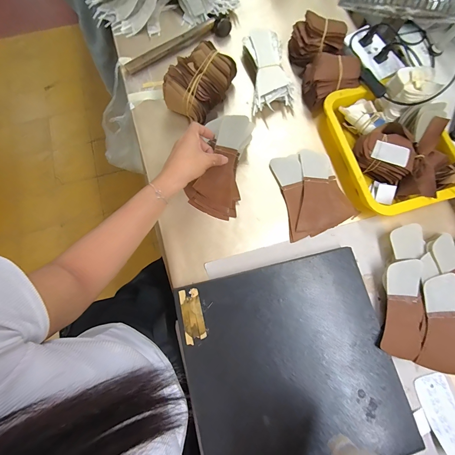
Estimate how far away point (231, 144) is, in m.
0.45
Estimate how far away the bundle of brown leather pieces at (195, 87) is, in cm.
50.9
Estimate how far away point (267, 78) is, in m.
0.52
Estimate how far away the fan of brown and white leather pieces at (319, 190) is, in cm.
48.8
